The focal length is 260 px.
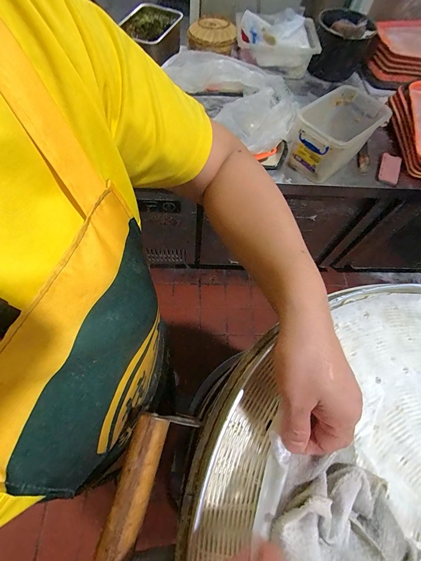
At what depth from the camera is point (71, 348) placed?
200 mm

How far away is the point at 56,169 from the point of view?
0.173m

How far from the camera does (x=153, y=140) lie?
8.84 inches

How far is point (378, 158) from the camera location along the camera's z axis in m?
0.943

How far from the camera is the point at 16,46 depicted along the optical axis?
0.147 meters

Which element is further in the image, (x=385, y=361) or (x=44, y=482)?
(x=385, y=361)

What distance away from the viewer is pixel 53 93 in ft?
0.534

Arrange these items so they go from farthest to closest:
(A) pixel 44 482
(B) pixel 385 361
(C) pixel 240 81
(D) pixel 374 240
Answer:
1. (D) pixel 374 240
2. (C) pixel 240 81
3. (B) pixel 385 361
4. (A) pixel 44 482

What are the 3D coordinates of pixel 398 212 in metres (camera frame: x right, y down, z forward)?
(0.765, -0.274, 1.063)

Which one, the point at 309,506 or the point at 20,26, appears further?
the point at 309,506

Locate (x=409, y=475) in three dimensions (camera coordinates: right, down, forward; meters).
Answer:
(0.188, 0.185, 0.248)

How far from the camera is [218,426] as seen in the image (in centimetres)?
25.0

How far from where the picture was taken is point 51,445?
18.7 cm

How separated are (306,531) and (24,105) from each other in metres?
0.337

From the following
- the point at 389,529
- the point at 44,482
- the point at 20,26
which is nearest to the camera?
the point at 20,26

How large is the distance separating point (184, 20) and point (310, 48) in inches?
20.89

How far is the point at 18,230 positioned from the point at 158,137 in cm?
13.2

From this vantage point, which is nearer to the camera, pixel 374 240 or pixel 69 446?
pixel 69 446

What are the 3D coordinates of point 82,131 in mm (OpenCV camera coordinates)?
(-89, -104, 182)

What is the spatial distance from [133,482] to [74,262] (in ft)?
0.612

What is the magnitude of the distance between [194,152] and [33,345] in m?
0.204

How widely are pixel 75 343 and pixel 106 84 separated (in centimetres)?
18.9

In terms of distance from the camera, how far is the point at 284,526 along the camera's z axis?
7.61 inches
